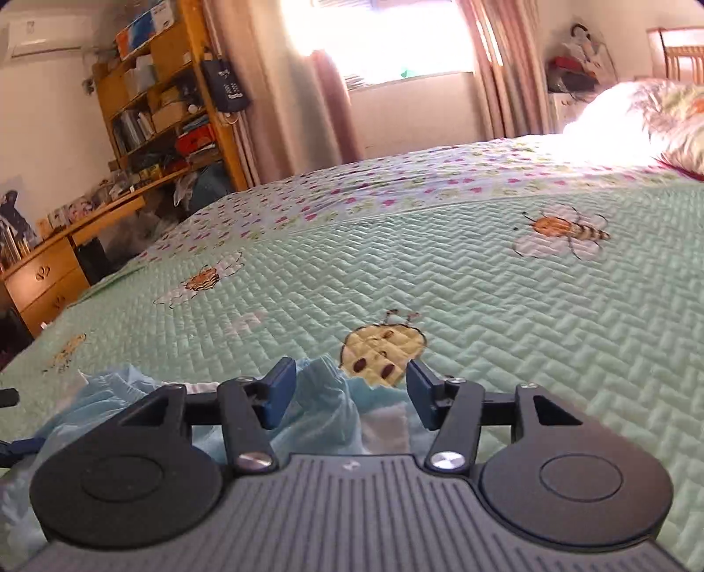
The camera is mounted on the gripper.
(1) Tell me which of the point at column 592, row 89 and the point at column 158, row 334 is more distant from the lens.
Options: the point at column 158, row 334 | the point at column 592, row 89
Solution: the point at column 592, row 89
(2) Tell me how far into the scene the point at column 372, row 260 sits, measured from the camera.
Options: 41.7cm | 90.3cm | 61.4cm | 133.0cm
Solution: 41.7cm
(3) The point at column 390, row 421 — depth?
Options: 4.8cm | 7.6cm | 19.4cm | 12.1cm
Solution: 19.4cm
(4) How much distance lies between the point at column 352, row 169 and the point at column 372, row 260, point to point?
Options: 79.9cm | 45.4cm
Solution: 79.9cm
